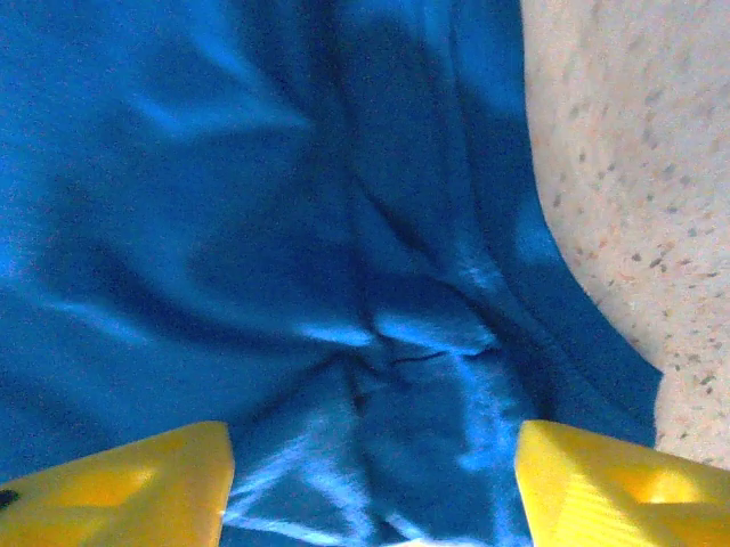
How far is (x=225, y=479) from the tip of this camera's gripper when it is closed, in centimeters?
3.2

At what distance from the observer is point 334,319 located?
0.145 m

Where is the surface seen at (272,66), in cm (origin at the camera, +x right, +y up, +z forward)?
(-2.6, 5.7, 12.1)

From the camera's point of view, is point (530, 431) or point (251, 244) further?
point (251, 244)

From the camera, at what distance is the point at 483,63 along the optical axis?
0.377ft

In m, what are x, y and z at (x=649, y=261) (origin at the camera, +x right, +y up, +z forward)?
(0.082, 0.005, 0.129)

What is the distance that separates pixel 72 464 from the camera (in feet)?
0.236

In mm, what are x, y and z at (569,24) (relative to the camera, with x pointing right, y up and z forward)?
(51, 63, 110)

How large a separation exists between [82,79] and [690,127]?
167 mm

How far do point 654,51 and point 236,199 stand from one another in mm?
119

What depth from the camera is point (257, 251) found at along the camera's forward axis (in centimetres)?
14.1

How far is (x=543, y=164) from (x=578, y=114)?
15 mm

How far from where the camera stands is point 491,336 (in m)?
0.139

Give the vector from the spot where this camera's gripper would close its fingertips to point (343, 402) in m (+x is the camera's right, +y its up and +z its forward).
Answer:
(-0.009, -0.008, 0.061)

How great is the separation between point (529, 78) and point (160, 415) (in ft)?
0.546

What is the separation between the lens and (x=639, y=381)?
0.463 ft

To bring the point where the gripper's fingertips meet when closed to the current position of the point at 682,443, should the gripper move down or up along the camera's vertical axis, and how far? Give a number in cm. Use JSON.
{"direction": "down", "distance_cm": 2.1}

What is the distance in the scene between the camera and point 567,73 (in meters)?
0.114

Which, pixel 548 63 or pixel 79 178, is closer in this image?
pixel 548 63

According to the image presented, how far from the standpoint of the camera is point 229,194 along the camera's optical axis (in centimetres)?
13.6

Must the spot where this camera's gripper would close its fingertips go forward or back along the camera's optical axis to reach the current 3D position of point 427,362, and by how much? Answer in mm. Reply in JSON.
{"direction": "forward", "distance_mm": 55}

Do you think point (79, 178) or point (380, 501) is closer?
point (79, 178)

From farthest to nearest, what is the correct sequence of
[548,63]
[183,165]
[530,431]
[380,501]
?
[380,501] > [183,165] > [548,63] > [530,431]

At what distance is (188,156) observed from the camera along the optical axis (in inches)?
5.25

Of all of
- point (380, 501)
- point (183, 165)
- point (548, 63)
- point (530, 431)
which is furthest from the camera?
point (380, 501)

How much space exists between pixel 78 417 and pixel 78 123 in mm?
110

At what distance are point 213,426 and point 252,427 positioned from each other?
0.075 meters
